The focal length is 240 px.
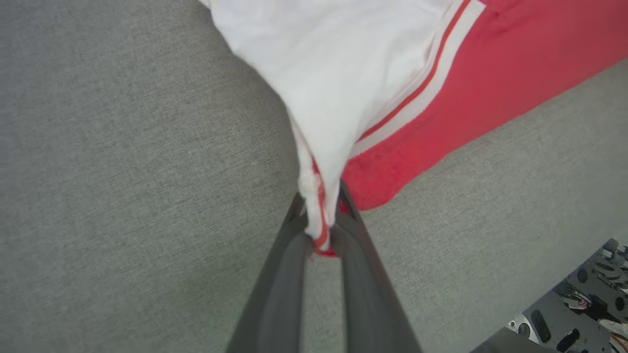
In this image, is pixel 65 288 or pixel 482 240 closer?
pixel 65 288

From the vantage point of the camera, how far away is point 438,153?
150 mm

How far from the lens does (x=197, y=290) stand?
0.423 feet

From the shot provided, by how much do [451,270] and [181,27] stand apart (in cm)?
22.8

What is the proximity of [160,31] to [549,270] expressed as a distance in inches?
12.36

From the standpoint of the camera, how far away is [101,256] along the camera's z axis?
123 mm

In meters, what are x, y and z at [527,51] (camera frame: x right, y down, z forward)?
(0.149, -0.081, 0.159)

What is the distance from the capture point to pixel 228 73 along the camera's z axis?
5.51 inches

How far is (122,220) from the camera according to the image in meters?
0.126

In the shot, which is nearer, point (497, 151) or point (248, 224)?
point (248, 224)

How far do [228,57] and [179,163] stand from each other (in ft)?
0.224

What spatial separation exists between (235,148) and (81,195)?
86 millimetres

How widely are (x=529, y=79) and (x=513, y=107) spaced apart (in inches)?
0.91

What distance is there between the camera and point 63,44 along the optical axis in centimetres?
13.1

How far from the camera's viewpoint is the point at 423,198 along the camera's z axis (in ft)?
0.497

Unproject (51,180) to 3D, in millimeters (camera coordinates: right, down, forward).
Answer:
(-142, 7, 123)

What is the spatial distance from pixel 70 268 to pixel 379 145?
18.1 centimetres

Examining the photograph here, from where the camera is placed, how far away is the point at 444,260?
15.3 cm

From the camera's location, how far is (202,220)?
13.1 cm

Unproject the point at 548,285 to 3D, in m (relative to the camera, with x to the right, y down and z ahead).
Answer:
(0.178, 0.089, 0.171)

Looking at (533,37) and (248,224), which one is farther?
(533,37)
